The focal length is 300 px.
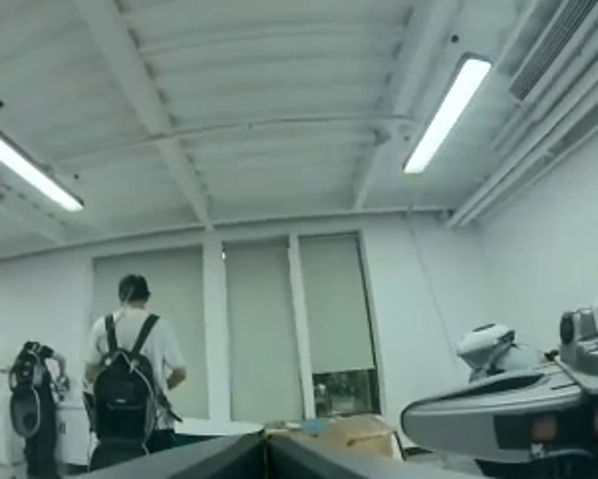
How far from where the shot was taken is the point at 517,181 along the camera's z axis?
3.047 m

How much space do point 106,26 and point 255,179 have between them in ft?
6.736

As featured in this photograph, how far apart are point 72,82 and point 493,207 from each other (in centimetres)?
438.3

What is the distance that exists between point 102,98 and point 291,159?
1728 mm

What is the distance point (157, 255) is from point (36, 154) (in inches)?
73.21

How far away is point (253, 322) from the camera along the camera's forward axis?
3.397 m

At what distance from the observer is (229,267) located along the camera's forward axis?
3.640 meters

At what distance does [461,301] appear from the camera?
11.594 feet

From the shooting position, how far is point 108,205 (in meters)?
3.107

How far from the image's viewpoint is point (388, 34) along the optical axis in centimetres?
179.1

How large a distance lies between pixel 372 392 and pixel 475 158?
2.874 meters

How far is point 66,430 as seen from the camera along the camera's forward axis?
6.962 ft

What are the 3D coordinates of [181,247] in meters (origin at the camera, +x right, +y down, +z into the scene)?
(-1.464, 0.075, 3.601)

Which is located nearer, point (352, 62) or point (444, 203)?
point (352, 62)

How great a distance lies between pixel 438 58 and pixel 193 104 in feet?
5.827

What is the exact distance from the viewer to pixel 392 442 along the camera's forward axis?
158.3 cm

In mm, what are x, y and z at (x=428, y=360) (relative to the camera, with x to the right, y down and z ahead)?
(1542, 1371, 3227)

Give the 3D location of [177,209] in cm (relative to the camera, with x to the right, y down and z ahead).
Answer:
(-145.1, -38.9, 347.5)

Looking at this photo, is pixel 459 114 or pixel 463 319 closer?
pixel 459 114

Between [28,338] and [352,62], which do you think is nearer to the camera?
[352,62]

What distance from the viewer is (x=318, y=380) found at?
320.9 centimetres
